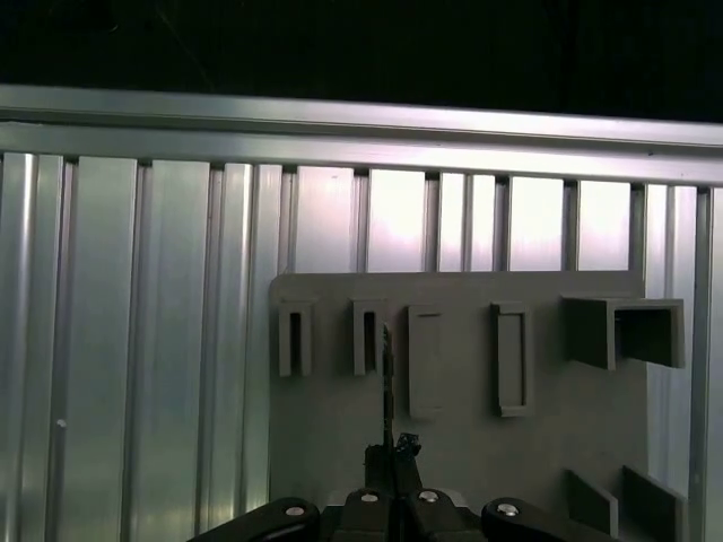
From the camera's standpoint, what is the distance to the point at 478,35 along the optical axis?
1067 mm

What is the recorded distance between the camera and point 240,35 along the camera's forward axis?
104.2 centimetres

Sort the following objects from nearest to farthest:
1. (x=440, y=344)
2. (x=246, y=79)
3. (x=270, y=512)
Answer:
(x=270, y=512) < (x=440, y=344) < (x=246, y=79)

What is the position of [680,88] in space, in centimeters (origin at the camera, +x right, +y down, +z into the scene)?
(78.7, -46.3, 109.0)

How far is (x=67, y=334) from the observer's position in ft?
0.78

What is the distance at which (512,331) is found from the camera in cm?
23.3

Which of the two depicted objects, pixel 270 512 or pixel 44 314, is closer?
pixel 270 512

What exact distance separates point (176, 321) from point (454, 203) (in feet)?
0.54

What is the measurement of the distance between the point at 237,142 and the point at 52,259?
0.384 feet

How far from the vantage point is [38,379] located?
9.29 inches

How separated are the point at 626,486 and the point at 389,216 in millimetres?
195

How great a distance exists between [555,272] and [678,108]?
3.791ft

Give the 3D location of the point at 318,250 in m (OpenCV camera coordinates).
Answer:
(-0.024, -0.014, 0.243)

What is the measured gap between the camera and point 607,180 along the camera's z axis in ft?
0.83

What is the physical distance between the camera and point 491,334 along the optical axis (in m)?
0.24

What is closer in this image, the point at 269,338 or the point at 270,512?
the point at 270,512

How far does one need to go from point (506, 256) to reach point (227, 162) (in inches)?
6.39

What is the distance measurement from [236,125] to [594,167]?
20.2cm

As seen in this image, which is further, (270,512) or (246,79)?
(246,79)

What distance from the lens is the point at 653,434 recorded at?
0.822 ft

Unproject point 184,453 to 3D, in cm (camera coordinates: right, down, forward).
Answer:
(-9.6, 9.6, 23.9)

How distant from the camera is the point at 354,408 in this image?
237 millimetres

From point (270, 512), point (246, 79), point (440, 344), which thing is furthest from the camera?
point (246, 79)
